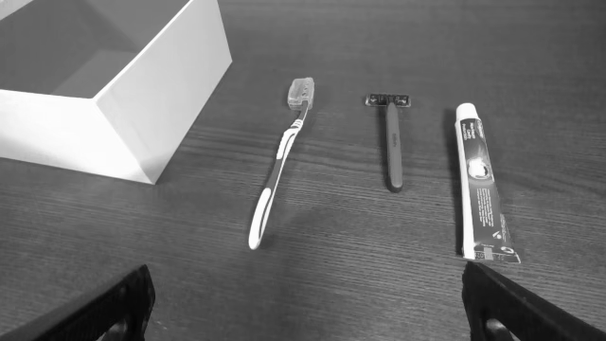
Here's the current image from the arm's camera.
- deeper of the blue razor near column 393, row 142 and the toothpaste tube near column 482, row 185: the blue razor
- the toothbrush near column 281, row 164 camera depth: 26.6 cm
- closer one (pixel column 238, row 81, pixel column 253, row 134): pixel column 253, row 134
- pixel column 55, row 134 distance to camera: 23.7 cm
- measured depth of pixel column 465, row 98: 31.3 cm
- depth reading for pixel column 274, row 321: 19.4 cm
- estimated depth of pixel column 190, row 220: 24.3 cm
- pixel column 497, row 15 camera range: 41.4 cm
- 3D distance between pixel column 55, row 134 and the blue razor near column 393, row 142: 27.4 cm
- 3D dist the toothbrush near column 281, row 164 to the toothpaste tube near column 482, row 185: 15.7 cm
